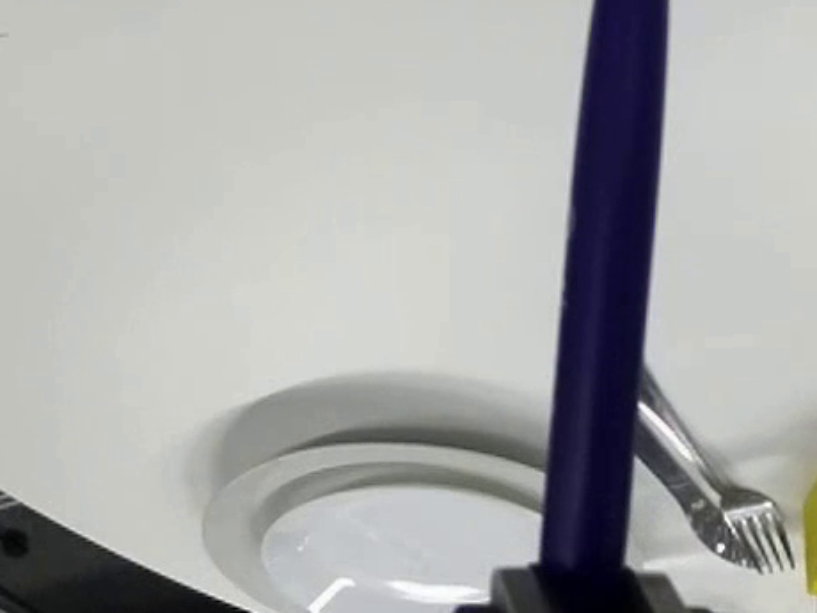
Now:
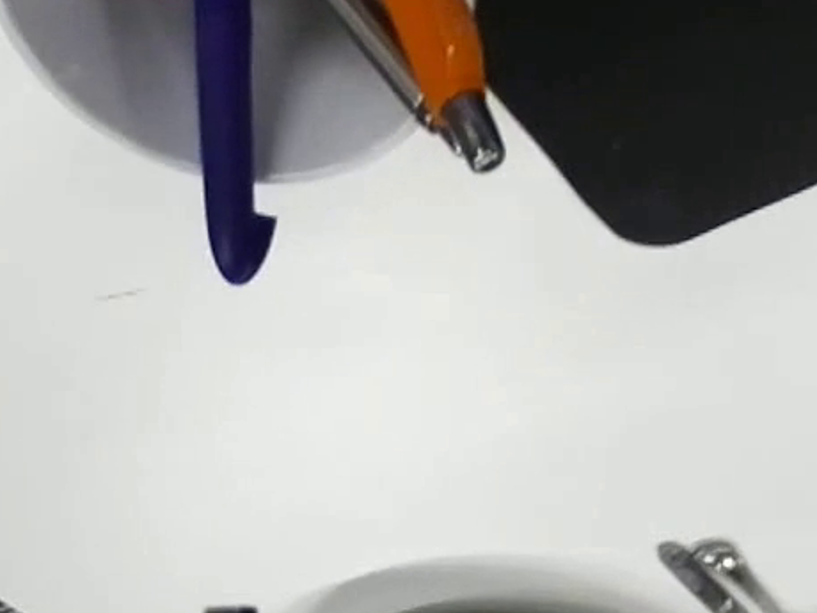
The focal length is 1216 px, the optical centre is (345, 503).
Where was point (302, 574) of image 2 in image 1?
[205, 394]
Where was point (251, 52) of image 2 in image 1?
out of view
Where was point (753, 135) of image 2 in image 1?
out of view
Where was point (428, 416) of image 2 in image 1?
[321, 198]
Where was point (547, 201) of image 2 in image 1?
out of view
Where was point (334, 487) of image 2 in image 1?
[230, 287]
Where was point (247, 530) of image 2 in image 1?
[144, 339]
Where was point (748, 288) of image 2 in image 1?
hidden
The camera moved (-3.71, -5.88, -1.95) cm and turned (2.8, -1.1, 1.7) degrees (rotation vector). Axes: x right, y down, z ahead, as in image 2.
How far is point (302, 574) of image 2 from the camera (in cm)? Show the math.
Same point in image 1: (205, 394)
Lens distortion: small
Corrected for the turn = (205, 394) rotated by (-2.8, 1.1, -1.7) degrees = (227, 458)
Shift in y = 458 - 574 = -116 px
Pixels from centre = 458 - 503 = -45 px
Depth = (focal length * move down - pixels from centre * move ahead) / shift = (1216 * (-5.88) - (-45) * (-1.95)) / (-116) = (-7150.08 - 87.75) / (-116) = -7237.83 / (-116) = 62.4 cm
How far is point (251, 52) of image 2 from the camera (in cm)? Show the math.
Same point in image 1: out of view, so can't triangulate
Depth by eye: about 24.9 cm
